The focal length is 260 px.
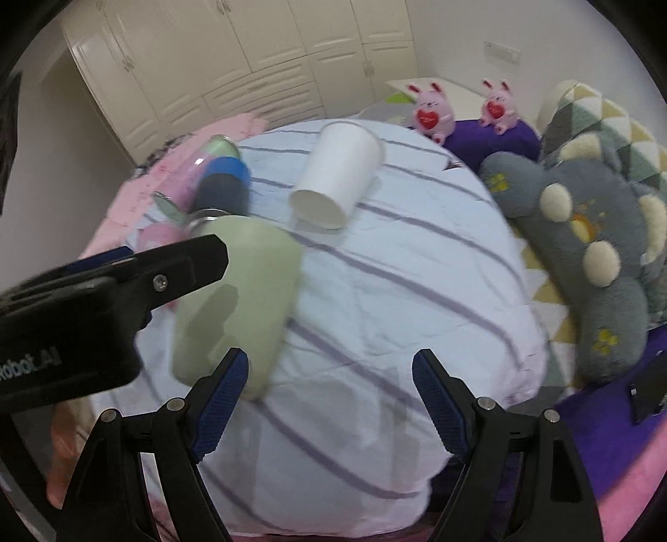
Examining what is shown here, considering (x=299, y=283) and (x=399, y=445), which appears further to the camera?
(x=299, y=283)

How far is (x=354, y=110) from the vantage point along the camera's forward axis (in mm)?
1622

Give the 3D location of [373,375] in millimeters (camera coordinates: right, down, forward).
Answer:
(27, 55, 150)

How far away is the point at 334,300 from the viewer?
0.611 ft

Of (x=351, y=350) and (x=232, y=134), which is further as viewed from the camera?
(x=232, y=134)

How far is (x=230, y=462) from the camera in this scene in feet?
0.440

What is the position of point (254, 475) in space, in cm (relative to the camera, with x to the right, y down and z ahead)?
(-4.8, 12.2, 12.8)

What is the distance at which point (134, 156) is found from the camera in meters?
1.485

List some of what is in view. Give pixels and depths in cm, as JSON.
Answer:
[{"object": "green cup", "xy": [246, 300], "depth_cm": 13.5}]

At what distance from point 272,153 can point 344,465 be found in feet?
1.277

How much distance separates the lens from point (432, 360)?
101mm

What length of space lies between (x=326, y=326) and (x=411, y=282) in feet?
0.223

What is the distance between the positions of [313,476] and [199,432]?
0.096 m

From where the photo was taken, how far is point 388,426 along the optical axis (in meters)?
0.131

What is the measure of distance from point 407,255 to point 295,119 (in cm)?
190.4

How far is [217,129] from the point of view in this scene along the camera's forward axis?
1085 mm

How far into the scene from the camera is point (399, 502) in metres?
0.106
